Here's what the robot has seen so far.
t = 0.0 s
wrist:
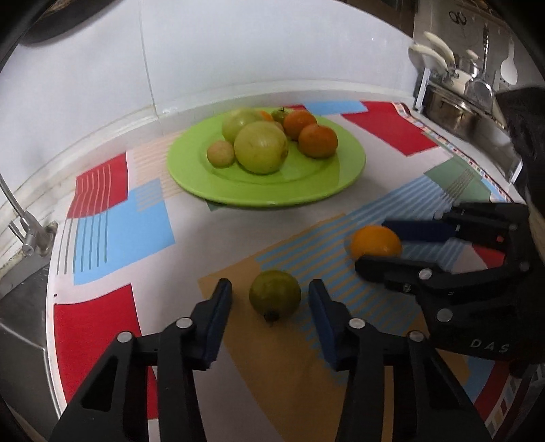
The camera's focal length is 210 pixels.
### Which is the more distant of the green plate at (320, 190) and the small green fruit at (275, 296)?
The green plate

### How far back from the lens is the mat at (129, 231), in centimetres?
Around 15.6 cm

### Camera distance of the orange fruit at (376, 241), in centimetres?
Around 11.6 cm

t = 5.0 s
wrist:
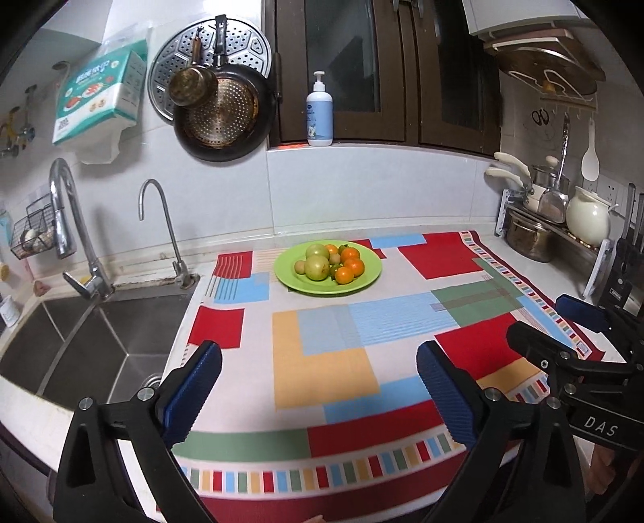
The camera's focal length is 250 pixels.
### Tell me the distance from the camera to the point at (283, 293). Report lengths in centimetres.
Around 45.6 cm

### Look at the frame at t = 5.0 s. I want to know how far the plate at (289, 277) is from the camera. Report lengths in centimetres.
Around 47.6 cm

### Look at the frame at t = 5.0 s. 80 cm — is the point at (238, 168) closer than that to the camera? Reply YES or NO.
YES

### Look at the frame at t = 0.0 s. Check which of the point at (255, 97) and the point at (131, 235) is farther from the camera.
The point at (255, 97)

